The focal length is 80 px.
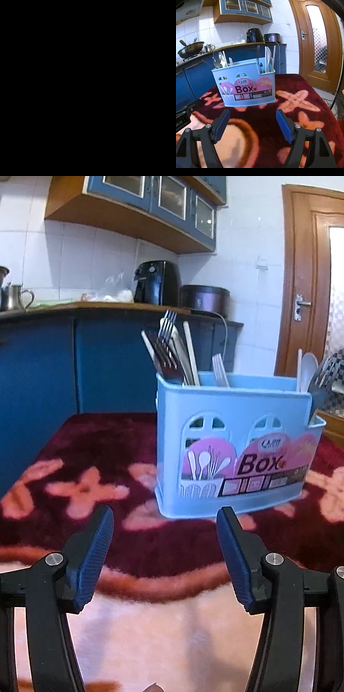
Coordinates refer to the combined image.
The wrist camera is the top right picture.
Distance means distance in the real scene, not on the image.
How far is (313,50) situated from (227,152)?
158.0 centimetres

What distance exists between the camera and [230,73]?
0.210 metres

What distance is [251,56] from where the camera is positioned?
2.902ft

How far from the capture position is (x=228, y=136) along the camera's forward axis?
0.468 feet

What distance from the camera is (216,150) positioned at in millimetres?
105

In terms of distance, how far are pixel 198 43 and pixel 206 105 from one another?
0.689 meters

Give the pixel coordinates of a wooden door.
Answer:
(318,44)

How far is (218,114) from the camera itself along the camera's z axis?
216 millimetres

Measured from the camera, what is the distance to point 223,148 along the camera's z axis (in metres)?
0.114

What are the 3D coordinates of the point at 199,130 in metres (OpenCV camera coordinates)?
(-0.067, 0.052, 0.058)

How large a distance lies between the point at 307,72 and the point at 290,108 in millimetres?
1408

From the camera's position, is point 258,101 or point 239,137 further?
point 258,101

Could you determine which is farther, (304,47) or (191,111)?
(304,47)

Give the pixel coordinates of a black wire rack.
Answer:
[341, 74]

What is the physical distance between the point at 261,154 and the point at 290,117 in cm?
11.9

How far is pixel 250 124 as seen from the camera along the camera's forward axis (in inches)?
6.95

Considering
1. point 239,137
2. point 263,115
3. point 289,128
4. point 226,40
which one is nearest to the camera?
point 289,128

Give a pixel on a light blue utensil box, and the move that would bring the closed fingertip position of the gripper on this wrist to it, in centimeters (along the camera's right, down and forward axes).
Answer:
[245, 85], offset (-3.1, -4.1, 9.9)

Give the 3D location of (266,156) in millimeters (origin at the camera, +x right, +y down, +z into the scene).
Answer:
(16, 132, 100)

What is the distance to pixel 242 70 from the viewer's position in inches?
8.18
